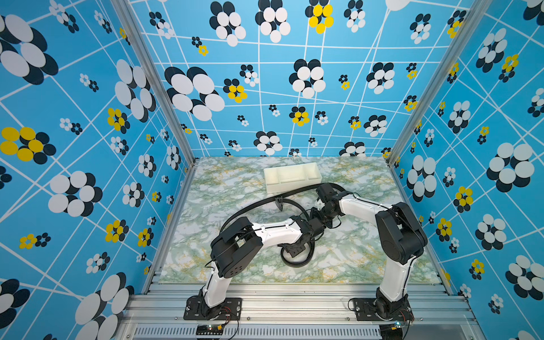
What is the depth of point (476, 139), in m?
0.727
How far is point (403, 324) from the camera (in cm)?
70.9
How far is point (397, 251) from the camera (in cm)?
50.7
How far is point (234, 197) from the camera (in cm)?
106.6
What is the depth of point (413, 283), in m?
0.819
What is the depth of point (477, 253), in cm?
72.8
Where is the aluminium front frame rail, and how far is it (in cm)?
(273, 312), 75.0 cm
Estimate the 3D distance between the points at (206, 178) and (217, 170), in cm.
7.6
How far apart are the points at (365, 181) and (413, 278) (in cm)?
49.8
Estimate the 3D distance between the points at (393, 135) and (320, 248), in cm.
73.3
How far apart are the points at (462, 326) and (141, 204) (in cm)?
125.5
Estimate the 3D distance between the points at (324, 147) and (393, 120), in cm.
37.1
